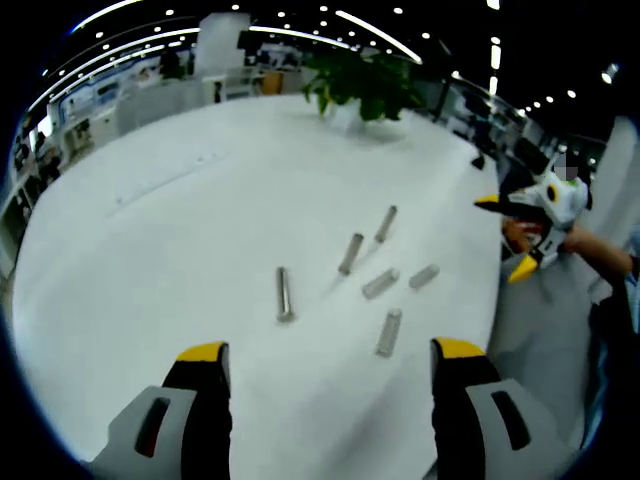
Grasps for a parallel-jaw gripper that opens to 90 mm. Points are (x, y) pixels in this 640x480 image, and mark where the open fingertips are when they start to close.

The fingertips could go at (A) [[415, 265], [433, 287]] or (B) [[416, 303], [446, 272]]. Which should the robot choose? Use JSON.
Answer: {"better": "A", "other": "misses"}

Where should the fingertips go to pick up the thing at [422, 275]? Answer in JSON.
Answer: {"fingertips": [[416, 266], [433, 286]]}

